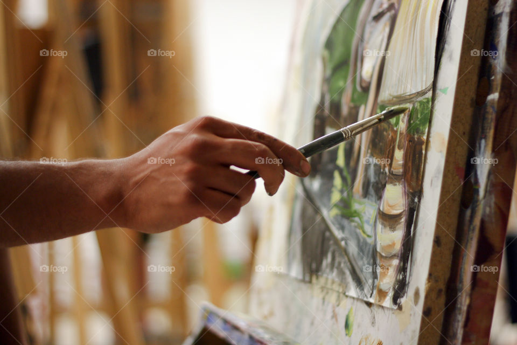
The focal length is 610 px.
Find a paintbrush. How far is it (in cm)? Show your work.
Pixel: (344, 133)
Endpoints: (251, 175), (407, 107)
Span in the image = √((407 - 251)² + (175 - 107)²) = 170 px
True span ≈ 17.0 cm
Distance = focal length × true span / span in the image = 610 × 17.0 / 170 = 61.0 cm
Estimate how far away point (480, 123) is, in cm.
55.4
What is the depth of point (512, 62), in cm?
54.0
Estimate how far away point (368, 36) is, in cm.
70.2
